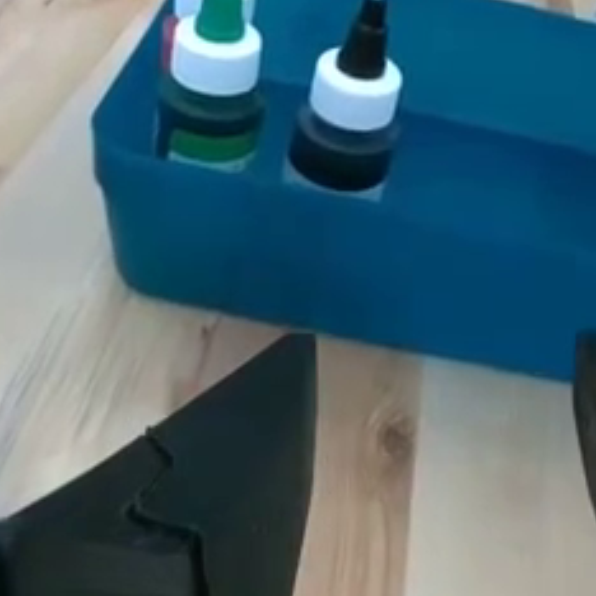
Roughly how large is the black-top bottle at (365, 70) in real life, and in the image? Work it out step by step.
Physical span ≈ 5.9 cm
Edge pixels: (330, 187), (386, 4)
Span in the image = √((386 - 330)² + (187 - 4)²) = 191 px
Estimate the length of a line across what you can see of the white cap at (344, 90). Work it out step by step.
Physical span ≈ 2.6 cm
Edge pixels: (311, 84), (396, 100)
Span in the image = √((396 - 311)² + (100 - 84)²) = 86 px
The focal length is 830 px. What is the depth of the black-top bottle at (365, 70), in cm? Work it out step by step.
Distance from the camera = focal length × physical span / span in the image = 830 × 5.9 / 191 = 25.6 cm
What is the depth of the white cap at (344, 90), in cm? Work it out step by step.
Distance from the camera = focal length × physical span / span in the image = 830 × 2.6 / 86 = 25.1 cm
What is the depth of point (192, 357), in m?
0.283
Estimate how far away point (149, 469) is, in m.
0.068
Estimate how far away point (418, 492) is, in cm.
26.3
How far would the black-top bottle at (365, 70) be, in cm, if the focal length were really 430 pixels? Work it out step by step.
Distance from the camera = focal length × physical span / span in the image = 430 × 5.9 / 191 = 13.3 cm
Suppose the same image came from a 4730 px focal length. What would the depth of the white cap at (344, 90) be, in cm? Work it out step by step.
Distance from the camera = focal length × physical span / span in the image = 4730 × 2.6 / 86 = 143.0 cm
